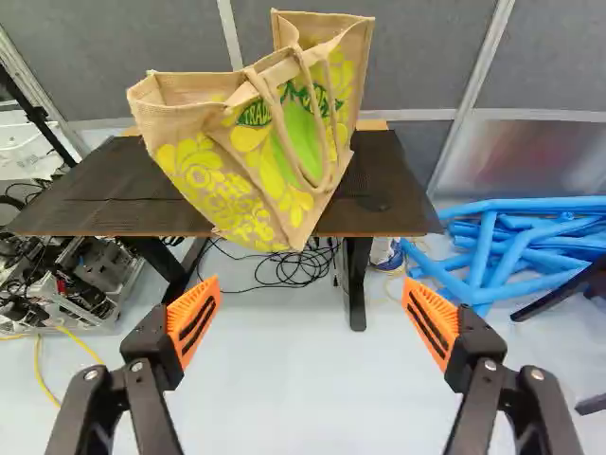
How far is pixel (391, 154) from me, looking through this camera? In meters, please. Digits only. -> 0.709
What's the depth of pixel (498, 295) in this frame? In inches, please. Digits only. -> 34.8
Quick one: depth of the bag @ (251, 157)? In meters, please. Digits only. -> 0.378
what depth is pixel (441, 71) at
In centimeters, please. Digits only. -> 79.7
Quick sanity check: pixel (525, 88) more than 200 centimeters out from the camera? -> no
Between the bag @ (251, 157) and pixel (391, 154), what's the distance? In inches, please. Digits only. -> 19.7
